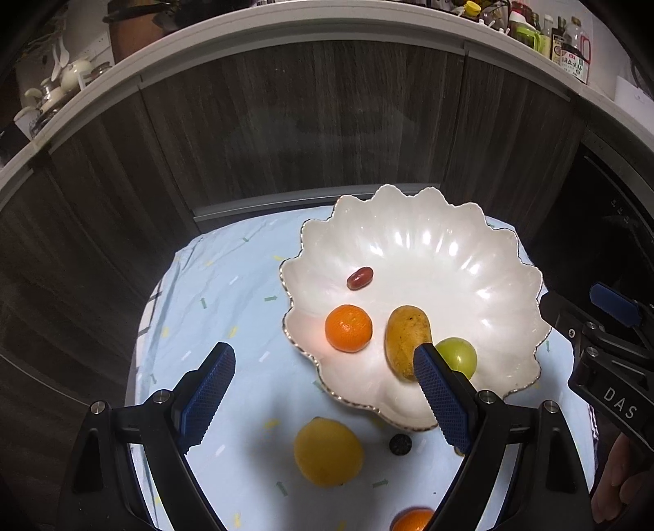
Quick sanity check: the point at (499, 355) more than 300 millimetres out from the camera? Return a boolean.
=> False
Tell me the distance from the camera to the point at (486, 145). Measure in mm. Leave out the unit.
=> 415
I'm trying to figure out if the point at (123, 226) or the point at (513, 335) is closer to the camera. Which?
=> point at (513, 335)
Compute the norm of the vector from the point at (163, 231) to the point at (123, 226). Measure in mm. Leave out the unit.
=> 129
